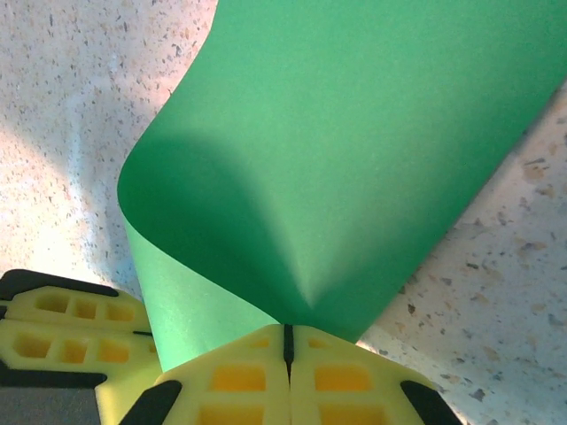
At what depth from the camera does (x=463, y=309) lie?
8.0 centimetres

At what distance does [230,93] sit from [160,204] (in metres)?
0.046

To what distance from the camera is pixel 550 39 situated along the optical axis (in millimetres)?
62

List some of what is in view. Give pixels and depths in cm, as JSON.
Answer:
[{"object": "sheet", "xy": [354, 150], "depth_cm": 9.0}]

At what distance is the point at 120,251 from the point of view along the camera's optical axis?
0.176 m

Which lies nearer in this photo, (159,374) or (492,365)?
(492,365)

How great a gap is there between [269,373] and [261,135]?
67 millimetres

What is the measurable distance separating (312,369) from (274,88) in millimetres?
75

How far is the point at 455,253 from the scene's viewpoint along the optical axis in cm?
7.9

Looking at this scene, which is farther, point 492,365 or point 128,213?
point 128,213

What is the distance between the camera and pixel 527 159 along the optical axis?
2.67 inches

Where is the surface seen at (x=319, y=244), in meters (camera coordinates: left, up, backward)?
(-0.010, -0.008, -0.099)

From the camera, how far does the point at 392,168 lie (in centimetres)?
8.5

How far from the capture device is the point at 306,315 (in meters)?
0.103

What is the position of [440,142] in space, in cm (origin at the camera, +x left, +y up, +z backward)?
(-3.5, 1.7, -7.7)

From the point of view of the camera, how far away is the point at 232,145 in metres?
0.110

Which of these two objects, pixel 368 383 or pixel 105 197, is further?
pixel 105 197

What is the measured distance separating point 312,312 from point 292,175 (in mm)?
41
